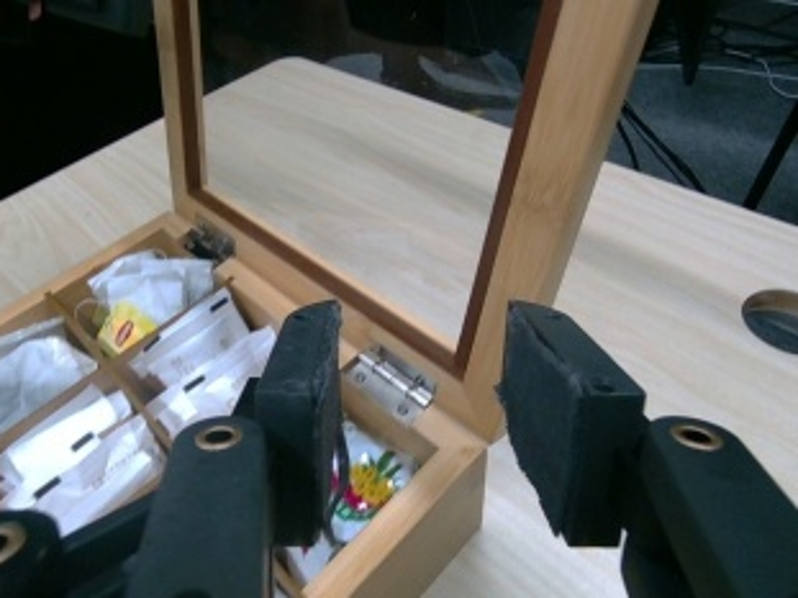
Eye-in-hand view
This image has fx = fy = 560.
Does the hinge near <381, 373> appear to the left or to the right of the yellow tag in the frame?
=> right
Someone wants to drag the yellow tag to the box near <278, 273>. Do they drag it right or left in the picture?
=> right
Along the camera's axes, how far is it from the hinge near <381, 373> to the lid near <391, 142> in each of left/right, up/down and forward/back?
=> 3 mm to the right, 87 mm up, 25 mm back
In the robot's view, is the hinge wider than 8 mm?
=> yes
